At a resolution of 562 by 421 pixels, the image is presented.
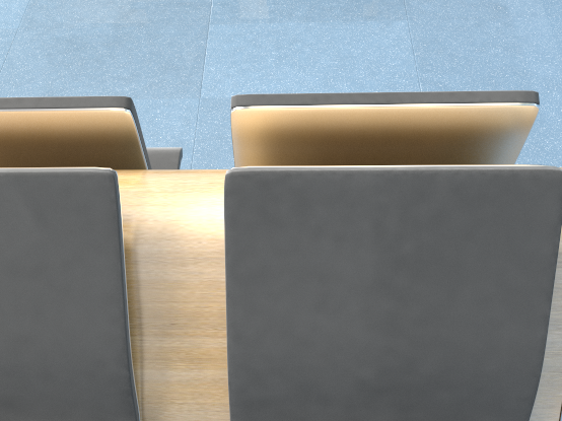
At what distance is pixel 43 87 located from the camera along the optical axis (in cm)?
314

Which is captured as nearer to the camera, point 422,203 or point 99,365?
point 422,203

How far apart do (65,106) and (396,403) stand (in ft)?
2.40

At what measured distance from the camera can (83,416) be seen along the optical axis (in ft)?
4.94

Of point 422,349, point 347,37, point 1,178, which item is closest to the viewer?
point 1,178

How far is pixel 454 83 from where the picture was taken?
3128 millimetres

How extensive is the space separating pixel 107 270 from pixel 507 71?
215 cm

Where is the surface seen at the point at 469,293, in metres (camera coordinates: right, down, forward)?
(0.28, 0.13, 1.39)

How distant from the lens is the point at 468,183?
133 cm

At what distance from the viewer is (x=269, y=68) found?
3.22m

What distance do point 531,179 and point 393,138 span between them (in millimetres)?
290

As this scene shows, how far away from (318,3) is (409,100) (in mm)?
2176

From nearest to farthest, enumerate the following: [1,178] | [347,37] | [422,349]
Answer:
[1,178]
[422,349]
[347,37]

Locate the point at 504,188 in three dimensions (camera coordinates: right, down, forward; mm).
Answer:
(320, -30, 1336)

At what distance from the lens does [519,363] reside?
4.68 ft

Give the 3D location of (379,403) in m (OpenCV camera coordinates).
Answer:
(0.16, 0.32, 1.47)

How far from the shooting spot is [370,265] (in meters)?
1.37

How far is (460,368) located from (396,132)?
40 cm

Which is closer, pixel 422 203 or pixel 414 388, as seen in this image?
pixel 422 203

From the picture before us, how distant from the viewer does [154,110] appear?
9.95 ft

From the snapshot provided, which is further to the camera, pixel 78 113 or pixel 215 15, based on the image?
pixel 215 15

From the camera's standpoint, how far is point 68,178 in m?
1.33

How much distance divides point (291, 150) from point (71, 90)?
174 centimetres
